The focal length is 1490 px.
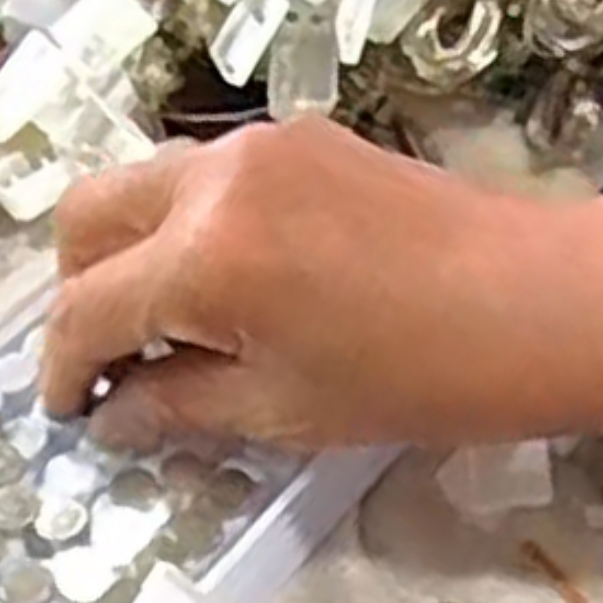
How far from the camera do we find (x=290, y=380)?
30.9 cm

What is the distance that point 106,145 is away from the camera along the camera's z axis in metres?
0.413

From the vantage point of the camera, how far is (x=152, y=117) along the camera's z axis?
16.68 inches

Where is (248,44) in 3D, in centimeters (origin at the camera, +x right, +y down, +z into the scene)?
(-1.4, -6.9, 40.3)

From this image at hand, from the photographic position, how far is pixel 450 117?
420mm

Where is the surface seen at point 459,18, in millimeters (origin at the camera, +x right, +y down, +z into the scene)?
(43, -77, 404)

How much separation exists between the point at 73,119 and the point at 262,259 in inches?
5.53

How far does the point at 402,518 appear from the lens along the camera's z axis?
369mm

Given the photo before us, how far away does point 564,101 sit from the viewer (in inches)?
16.16

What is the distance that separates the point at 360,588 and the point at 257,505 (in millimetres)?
36

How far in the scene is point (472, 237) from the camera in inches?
12.08

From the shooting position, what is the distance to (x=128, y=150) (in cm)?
40.8

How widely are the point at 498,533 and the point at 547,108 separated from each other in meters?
0.122

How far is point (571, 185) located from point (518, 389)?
5.08 inches

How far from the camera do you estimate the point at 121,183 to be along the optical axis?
1.054 ft

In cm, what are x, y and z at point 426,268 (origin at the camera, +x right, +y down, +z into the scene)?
(2.5, -0.7, 29.8)
